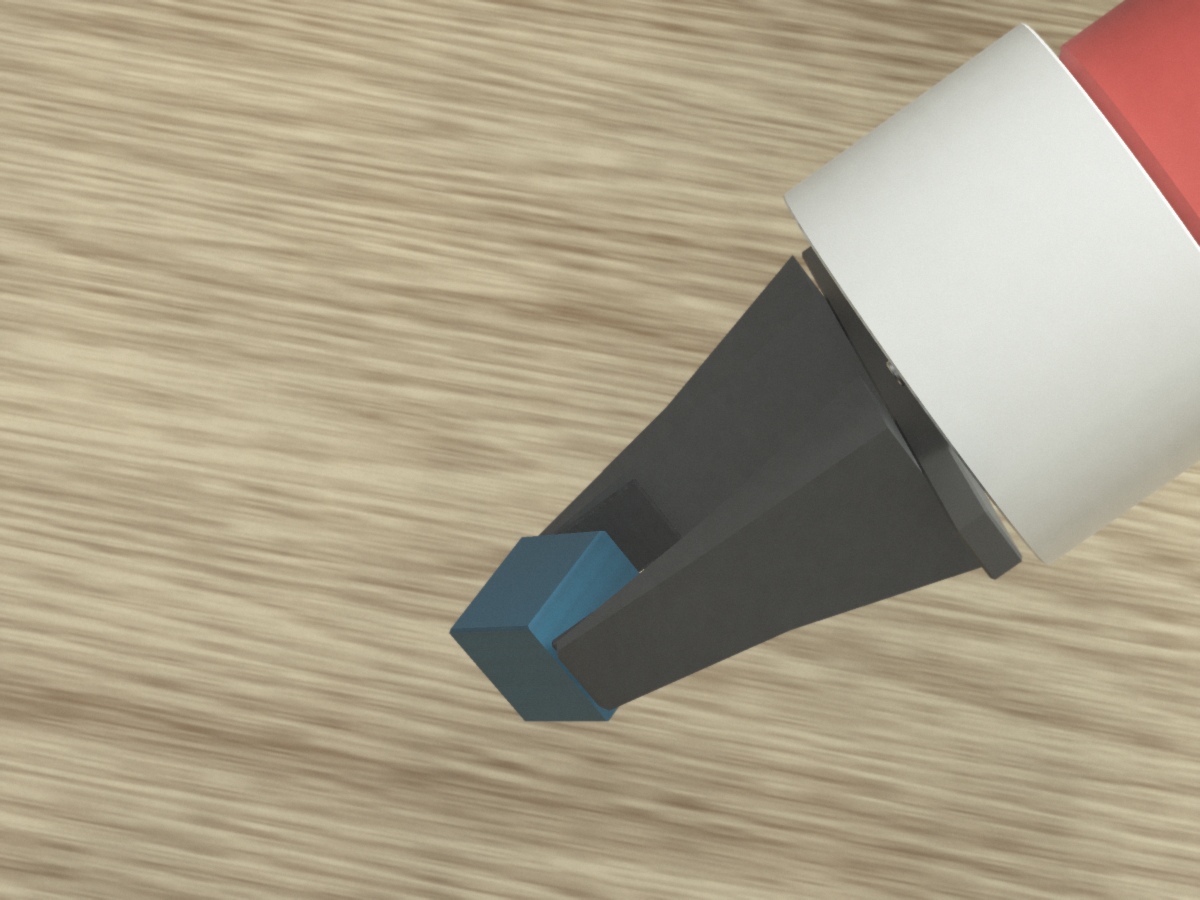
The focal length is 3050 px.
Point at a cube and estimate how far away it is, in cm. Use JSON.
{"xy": [537, 615], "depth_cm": 51.6}
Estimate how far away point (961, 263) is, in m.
0.485
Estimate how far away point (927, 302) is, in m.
0.485
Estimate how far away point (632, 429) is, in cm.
78.2
